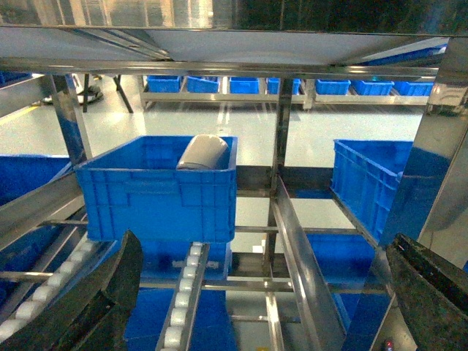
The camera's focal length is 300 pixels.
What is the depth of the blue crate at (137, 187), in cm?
60.2
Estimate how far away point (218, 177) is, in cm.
58.1
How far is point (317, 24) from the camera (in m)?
0.136
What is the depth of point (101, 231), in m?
0.619
